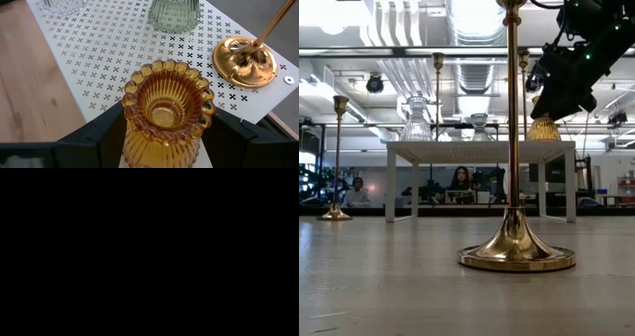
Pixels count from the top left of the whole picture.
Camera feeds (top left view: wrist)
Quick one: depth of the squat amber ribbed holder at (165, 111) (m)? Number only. 0.104
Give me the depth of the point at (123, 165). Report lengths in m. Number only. 0.135
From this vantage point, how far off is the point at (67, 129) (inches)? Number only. 11.3
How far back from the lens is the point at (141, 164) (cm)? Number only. 10.6
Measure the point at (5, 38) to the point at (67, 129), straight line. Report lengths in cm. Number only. 29.7
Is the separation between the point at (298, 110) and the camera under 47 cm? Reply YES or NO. NO
